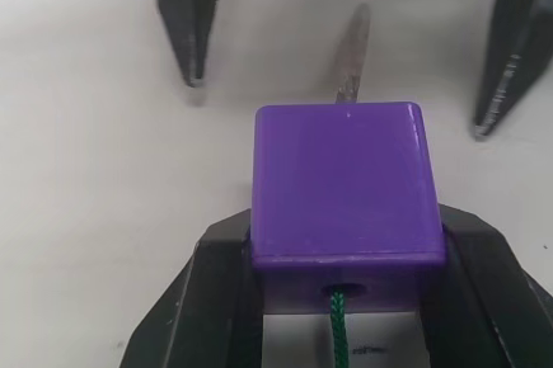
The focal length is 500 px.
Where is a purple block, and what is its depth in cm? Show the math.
Position in the image: (347, 196)
Edge pixels: (251, 210), (438, 206)
Size in the image = sqrt((438 - 251)^2 + (210 - 206)^2) = 187 px
True size ≈ 2.9 cm
Depth = focal length * true size / size in the image = 500 * 2.9 / 187 = 7.8 cm
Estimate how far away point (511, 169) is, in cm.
10.4
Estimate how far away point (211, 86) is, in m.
0.12
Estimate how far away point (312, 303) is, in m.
0.09
